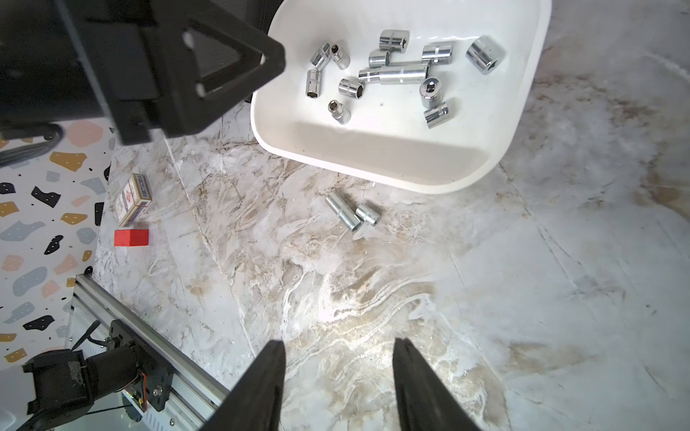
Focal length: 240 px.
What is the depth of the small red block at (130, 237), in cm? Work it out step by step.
Actual size ~ 6.1 cm
Endpoints: (114, 237), (148, 237)
Size in the image = 148 - 114 = 34 px
Distance = focal length * actual size / size in the image = 240 * 6.1 / 34 = 43.1 cm
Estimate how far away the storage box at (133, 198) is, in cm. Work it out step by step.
Actual size ~ 9.2 cm
Endpoints: (118, 221), (146, 181)
Size in the image = sqrt((146 - 118)**2 + (221 - 181)**2) = 49 px
Distance = focal length * actual size / size in the image = 240 * 9.2 / 49 = 45.1 cm
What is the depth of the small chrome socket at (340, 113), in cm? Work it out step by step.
Actual size ~ 2.9 cm
Endpoints: (329, 102), (348, 121)
Size in the image = sqrt((348 - 329)**2 + (121 - 102)**2) = 27 px
Distance = focal length * actual size / size in the image = 240 * 2.9 / 27 = 25.8 cm
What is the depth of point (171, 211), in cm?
43.0
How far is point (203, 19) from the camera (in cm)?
12.1
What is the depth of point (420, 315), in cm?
23.7
